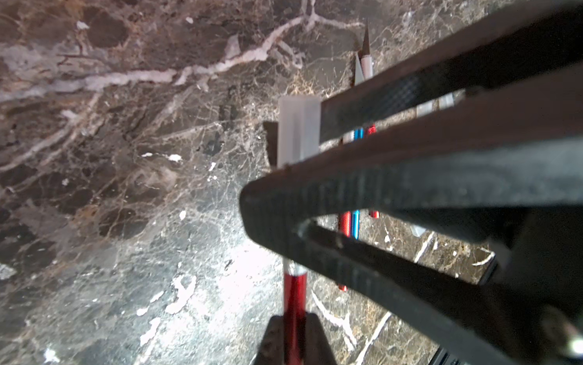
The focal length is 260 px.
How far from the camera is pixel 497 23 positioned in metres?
0.062

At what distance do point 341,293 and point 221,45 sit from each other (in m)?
0.183

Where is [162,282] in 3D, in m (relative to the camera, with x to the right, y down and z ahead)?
(-0.069, 0.050, 0.142)

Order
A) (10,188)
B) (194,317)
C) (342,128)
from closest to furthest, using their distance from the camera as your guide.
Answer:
(342,128) → (10,188) → (194,317)

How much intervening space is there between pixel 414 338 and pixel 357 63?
0.822ft

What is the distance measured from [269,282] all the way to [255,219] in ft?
0.412

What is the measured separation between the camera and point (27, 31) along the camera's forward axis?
0.349 feet

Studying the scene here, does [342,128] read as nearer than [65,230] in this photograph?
Yes

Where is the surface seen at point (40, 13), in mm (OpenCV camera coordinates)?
(-104, -65, 108)

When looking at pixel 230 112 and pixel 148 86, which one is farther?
pixel 230 112

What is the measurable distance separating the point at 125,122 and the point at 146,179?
2.7 centimetres

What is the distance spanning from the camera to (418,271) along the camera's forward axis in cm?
6.2

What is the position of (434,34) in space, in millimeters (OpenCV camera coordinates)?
(130, -126, 236)

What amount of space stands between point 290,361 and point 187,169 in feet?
0.328

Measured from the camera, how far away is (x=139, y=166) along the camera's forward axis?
0.431 feet

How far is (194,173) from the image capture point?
5.70 inches

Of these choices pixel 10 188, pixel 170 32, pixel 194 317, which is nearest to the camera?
pixel 10 188

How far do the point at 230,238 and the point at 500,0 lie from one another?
37.2 centimetres

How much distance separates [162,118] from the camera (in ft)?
0.441

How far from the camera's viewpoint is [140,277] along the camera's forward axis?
13.7 centimetres

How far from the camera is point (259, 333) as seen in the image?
175 mm

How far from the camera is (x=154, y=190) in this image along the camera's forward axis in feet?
0.446

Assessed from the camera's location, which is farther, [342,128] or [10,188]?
[10,188]
